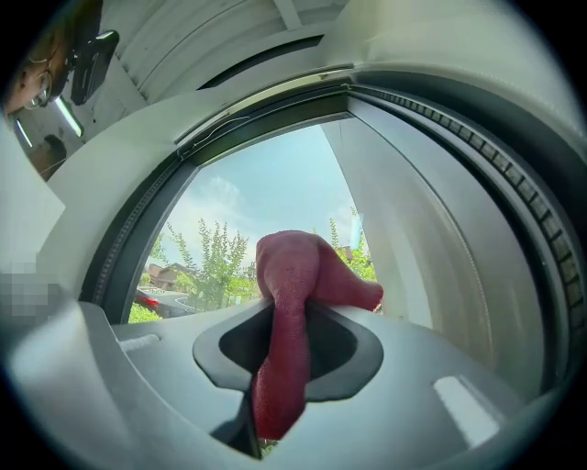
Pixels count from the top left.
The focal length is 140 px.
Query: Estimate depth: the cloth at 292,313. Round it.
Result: 9 centimeters
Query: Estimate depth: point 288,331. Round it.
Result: 8 centimeters
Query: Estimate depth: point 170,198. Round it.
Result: 40 centimeters
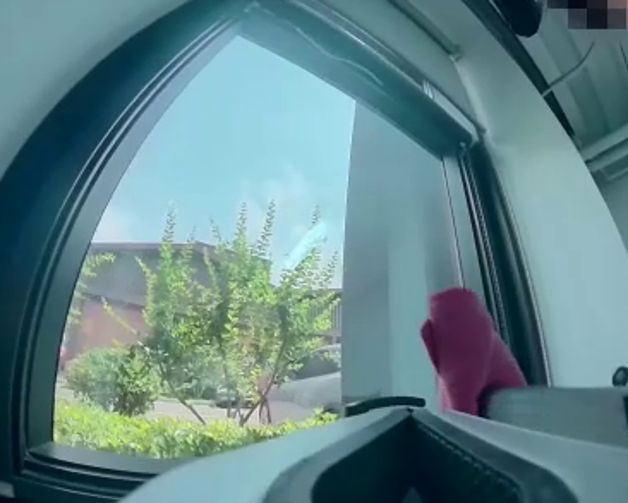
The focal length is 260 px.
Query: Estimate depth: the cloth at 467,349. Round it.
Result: 10 centimeters
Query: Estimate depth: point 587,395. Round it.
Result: 6 centimeters
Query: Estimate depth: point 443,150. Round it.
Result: 71 centimeters
